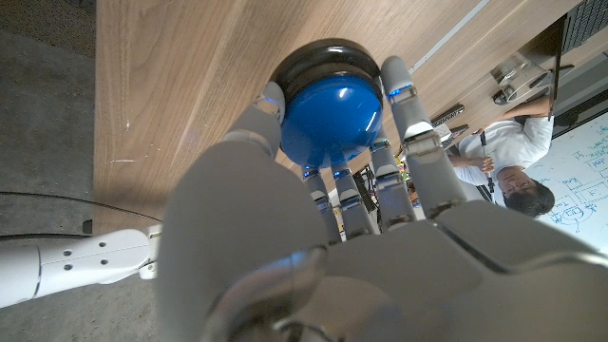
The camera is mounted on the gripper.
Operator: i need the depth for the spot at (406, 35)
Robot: 14.1 inches.
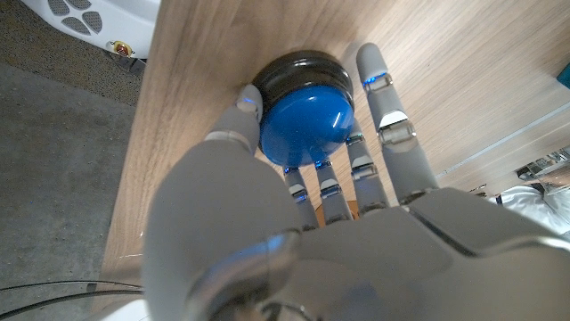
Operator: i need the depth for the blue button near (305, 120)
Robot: 5.1 inches.
